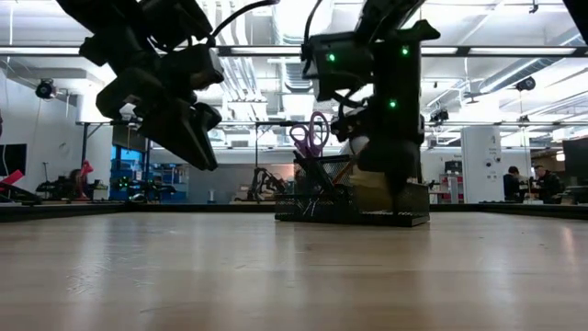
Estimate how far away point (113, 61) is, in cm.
35.0
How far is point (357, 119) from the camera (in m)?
0.376
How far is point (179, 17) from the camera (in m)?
0.357
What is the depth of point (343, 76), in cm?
33.6
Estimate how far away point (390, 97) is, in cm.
35.4
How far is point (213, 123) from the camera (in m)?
0.446
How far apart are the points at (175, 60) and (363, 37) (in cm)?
21.5
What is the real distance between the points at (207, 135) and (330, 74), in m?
0.167
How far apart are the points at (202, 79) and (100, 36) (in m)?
0.125
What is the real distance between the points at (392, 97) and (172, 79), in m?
0.252
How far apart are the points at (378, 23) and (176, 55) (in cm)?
22.8
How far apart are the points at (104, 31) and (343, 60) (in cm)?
27.9
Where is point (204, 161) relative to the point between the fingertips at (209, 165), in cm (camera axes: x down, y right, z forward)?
-0.4, -0.2, -1.4
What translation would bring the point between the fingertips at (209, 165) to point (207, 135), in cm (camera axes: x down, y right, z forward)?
-3.7, -1.1, 2.5
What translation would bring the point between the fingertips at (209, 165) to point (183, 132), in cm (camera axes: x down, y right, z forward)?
-3.6, -2.5, -1.8
